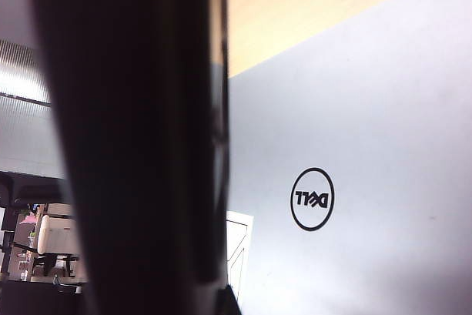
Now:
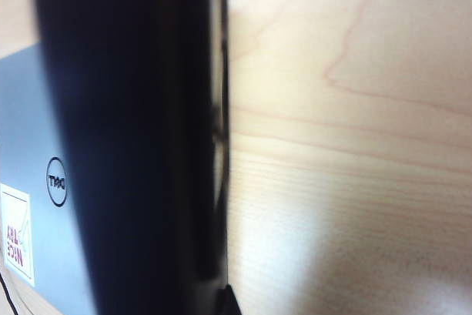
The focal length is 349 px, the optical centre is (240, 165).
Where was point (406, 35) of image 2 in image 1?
out of view
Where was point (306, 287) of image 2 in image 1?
out of view
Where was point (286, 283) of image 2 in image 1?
out of view
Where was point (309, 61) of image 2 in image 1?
out of view
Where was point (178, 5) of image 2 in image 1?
out of view
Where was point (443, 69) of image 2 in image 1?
out of view
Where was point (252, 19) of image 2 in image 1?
out of view
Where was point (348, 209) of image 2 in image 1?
out of view
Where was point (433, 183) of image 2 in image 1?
out of view
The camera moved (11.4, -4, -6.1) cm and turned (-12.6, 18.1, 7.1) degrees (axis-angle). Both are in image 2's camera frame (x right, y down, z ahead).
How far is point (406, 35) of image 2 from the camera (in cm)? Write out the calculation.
Match in image 1: out of view, so can't triangulate
Estimated depth ≈ 12.6 cm
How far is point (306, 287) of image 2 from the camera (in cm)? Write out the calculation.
Match in image 1: out of view, so can't triangulate
Estimated depth ≈ 16.0 cm
